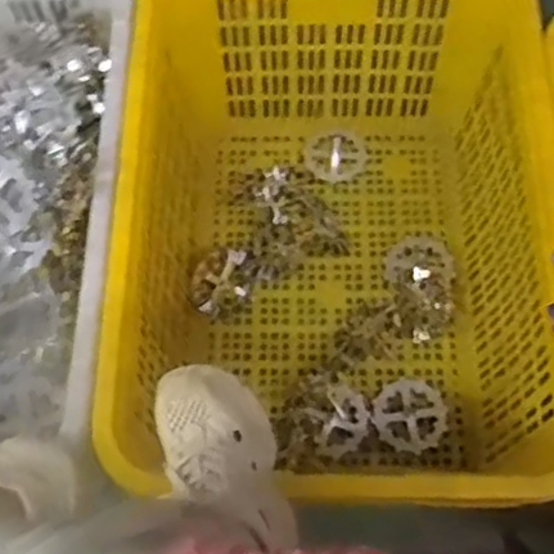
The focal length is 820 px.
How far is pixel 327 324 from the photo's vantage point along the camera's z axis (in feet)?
4.51

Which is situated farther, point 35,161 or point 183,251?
point 183,251

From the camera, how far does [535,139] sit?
1.11 metres

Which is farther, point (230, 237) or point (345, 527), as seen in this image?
point (230, 237)

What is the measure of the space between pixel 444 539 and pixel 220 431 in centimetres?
56.1

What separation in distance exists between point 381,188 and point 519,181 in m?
0.33

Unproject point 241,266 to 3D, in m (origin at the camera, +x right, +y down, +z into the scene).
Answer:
(-0.062, -0.018, 1.399)

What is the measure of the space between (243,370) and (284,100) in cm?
49.1

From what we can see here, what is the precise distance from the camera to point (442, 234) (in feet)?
4.69

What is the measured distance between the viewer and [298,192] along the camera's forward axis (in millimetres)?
1414

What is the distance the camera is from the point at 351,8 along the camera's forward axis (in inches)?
50.97

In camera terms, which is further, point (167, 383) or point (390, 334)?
point (390, 334)

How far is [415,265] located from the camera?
1377mm

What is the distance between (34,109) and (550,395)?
0.77 metres

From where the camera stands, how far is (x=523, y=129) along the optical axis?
1129mm

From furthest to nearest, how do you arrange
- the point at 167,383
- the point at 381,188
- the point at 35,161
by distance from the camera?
1. the point at 381,188
2. the point at 35,161
3. the point at 167,383

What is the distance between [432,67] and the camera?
1370 mm

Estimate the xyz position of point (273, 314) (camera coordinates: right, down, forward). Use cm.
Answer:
(-0.7, 6.2, 139.1)

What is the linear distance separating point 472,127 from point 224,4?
462 mm

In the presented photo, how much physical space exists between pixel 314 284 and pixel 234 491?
61.7cm

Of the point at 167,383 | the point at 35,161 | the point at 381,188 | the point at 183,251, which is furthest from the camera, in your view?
the point at 381,188

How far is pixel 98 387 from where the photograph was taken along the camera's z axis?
37.73 inches

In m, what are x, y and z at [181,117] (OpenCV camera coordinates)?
(-0.158, -0.264, 1.348)
